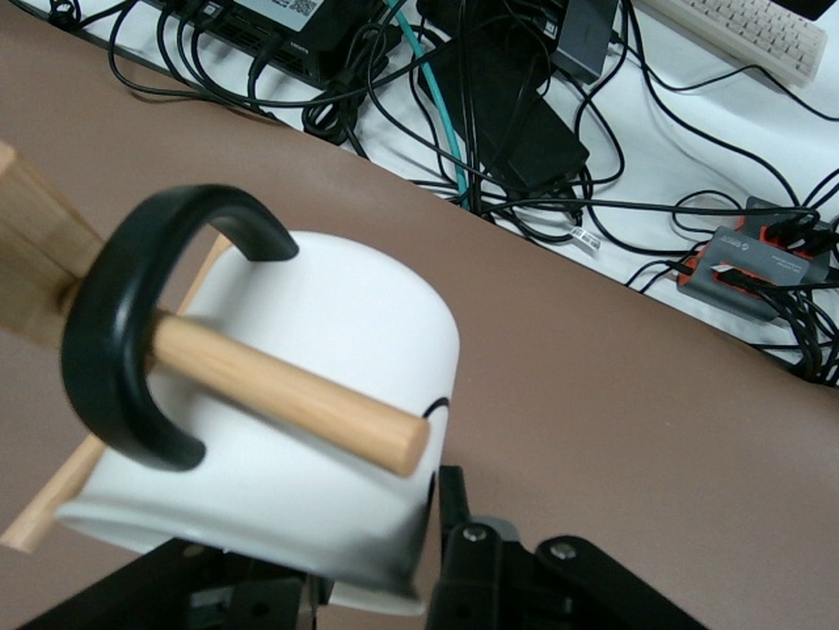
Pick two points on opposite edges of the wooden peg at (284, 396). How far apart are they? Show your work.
Physical size ≈ 1.1 cm
Opposite edges: (274, 421), (297, 366)
Size in pixels = √((297 - 274)² + (421 - 366)²) = 60 px
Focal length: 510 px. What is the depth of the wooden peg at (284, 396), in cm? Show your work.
Depth = focal length · physical size / size in pixels = 510 · 1.1 / 60 = 9.3 cm
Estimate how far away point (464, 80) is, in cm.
47.9
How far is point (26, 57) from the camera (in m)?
0.463
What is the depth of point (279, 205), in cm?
45.3
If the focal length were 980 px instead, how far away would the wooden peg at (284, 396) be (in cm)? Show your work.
Depth = focal length · physical size / size in pixels = 980 · 1.1 / 60 = 18.0 cm
